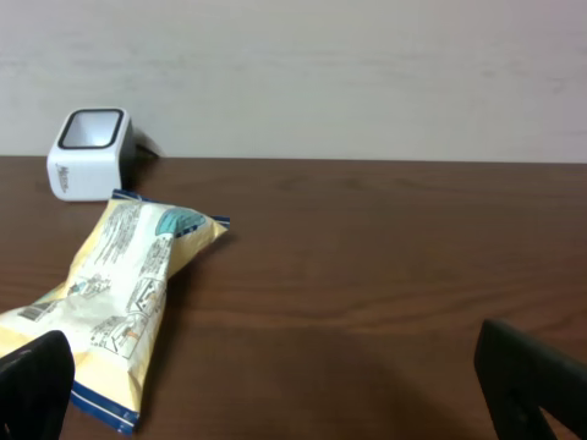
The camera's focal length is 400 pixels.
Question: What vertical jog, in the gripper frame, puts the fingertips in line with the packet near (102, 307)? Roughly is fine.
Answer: Down 4 in.

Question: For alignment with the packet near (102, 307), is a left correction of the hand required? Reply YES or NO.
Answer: YES.

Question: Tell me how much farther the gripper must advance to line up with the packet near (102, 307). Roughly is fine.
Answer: 6 in.

